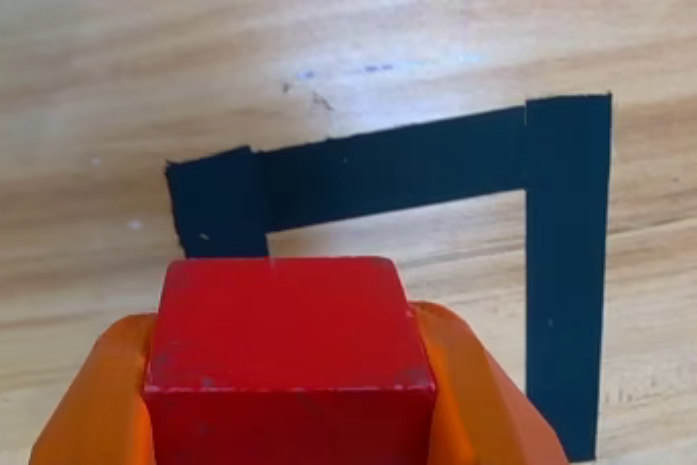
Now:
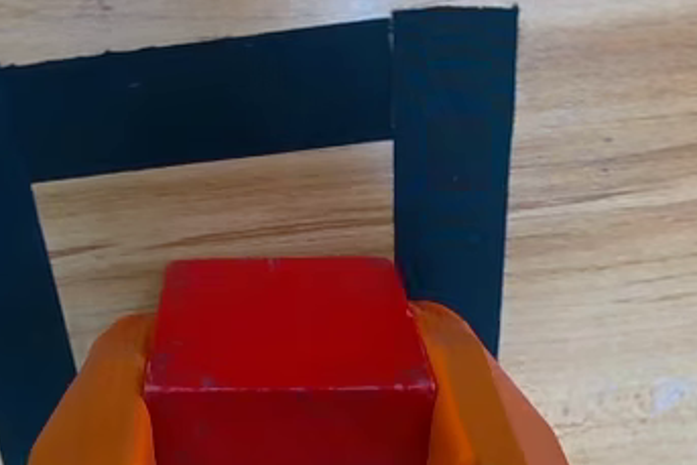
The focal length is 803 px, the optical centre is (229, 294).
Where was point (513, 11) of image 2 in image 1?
[608, 96]
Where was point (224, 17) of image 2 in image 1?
[410, 111]
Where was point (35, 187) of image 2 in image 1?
[268, 236]
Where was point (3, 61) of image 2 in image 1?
[254, 149]
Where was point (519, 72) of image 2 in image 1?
[613, 136]
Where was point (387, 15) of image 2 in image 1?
[522, 103]
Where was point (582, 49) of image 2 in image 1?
[656, 119]
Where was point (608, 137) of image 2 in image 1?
[676, 178]
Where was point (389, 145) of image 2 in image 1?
[522, 192]
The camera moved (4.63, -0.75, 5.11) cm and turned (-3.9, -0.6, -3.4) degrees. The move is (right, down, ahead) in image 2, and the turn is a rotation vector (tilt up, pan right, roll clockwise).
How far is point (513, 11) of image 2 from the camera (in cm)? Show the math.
In image 1: (608, 96)
Lens distortion: small
With the camera's turn undone = (608, 96) rotated by (3.9, 0.6, 3.4) degrees = (638, 60)
Shift in x = 638 - 513 = 125 px
Pixels from centre = 638 - 229 = 409 px
Depth = (focal length · move right - pixels from centre · move ahead) / shift = (803 · 4.63 - 409 · 5.11) / 125 = (3717.89 - 2089.99) / 125 = 1627.9 / 125 = 13.0 cm
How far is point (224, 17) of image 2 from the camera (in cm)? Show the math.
In image 1: (410, 111)
Lens distortion: small
With the camera's turn undone = (410, 111) rotated by (3.9, 0.6, 3.4) degrees = (435, 64)
Shift in x = 435 - 224 = 211 px
Pixels from centre = 435 - 229 = 206 px
Depth = (focal length · move right - pixels from centre · move ahead) / shift = (803 · 4.63 - 206 · 5.11) / 211 = (3717.89 - 1052.66) / 211 = 2665.23 / 211 = 12.6 cm
